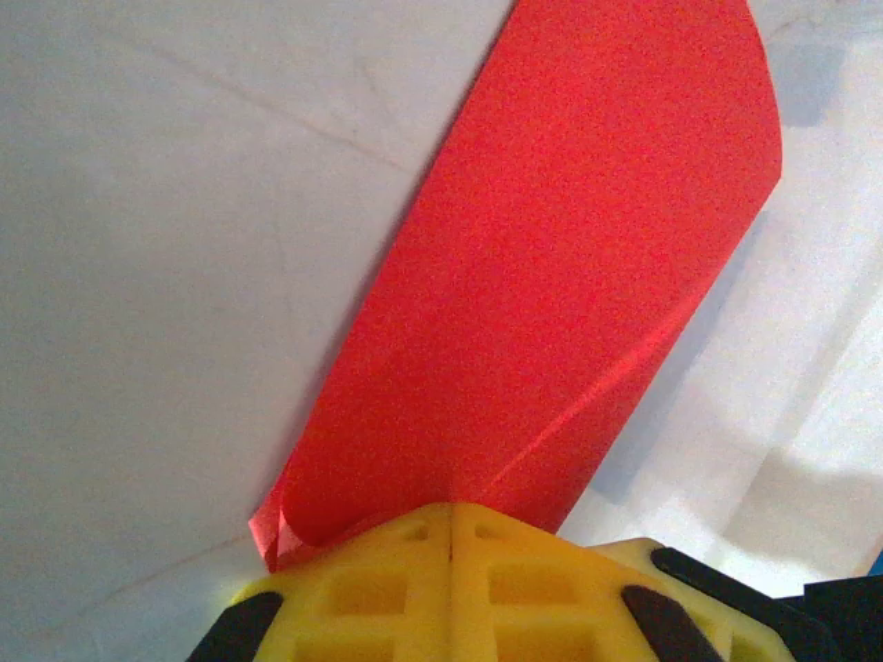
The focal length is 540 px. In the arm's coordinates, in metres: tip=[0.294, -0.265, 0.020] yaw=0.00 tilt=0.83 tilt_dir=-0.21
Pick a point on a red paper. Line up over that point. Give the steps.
Red paper: pixel (604, 168)
Going straight down, the gripper lands at: (441, 524)
Error right in the picture ≈ 0.037 m
Error up in the picture ≈ 0.054 m
Picture right, in the arm's axes = (cos(yaw), sin(yaw)) = (cos(0.00), sin(0.00)) = (1.000, 0.000)
Picture up, in the arm's axes = (-sin(yaw), cos(yaw)) = (0.000, 1.000)
Move = error right * picture right + error up * picture up = 0.037 * (1.000, 0.000) + 0.054 * (0.000, 1.000) = (0.037, 0.054) m
New position = tip + move = (0.294, -0.265) + (0.037, 0.054) = (0.331, -0.211) m
Distance to move = sqrt(0.037^2 + 0.054^2) = 0.065 m
Lined up before moving (within 0.02 m)? 0.065 >= 0.02, so no
